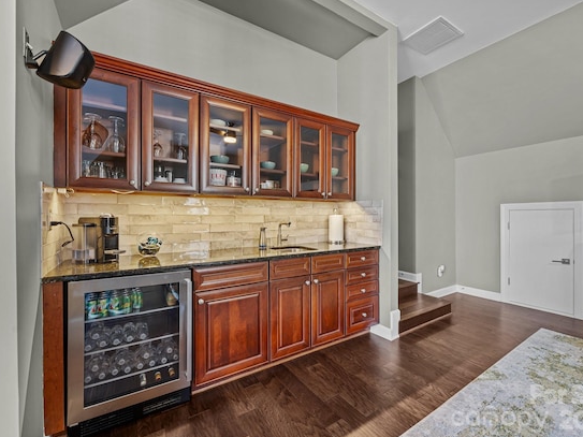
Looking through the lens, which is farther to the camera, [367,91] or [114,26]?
[367,91]

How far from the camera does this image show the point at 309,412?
188 cm

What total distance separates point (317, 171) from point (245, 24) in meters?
1.68

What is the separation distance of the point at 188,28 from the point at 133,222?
6.01ft

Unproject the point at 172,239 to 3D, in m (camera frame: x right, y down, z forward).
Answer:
(-1.02, 0.19, 2.48)

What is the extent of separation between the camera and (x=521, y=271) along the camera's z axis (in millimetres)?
4004

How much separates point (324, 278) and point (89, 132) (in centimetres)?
216

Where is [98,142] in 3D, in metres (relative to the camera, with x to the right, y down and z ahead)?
(-1.31, -0.52, 1.97)

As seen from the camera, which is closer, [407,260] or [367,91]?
[367,91]

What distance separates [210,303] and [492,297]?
4357mm

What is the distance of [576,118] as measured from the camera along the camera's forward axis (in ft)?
11.0

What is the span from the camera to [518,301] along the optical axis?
4044mm

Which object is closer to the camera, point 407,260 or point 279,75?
point 279,75

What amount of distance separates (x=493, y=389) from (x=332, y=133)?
8.63 feet

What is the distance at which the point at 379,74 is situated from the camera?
306cm

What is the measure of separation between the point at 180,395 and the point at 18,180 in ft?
5.40

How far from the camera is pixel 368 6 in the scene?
9.03 feet

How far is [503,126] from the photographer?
3911 mm

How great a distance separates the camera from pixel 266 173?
267cm

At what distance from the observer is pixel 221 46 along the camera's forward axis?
2.81 meters

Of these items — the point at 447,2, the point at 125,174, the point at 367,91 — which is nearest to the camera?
the point at 125,174

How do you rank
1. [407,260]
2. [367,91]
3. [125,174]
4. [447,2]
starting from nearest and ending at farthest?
[125,174] → [447,2] → [367,91] → [407,260]

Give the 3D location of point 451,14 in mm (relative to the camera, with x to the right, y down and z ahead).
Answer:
(1587, -2017, 2782)
